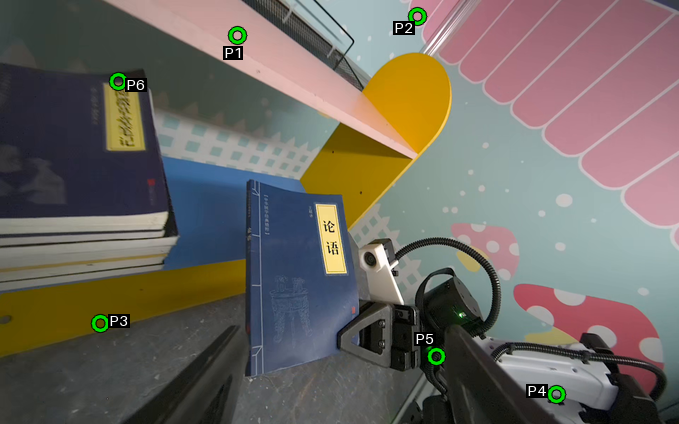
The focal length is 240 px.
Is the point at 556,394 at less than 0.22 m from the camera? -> No
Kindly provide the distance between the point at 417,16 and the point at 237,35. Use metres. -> 0.723 m
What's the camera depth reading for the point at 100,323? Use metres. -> 0.325 m
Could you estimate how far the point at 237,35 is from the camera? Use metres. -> 0.193 m
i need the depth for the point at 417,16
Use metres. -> 0.711 m
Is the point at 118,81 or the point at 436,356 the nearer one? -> The point at 118,81
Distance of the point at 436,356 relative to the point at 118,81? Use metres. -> 0.521 m
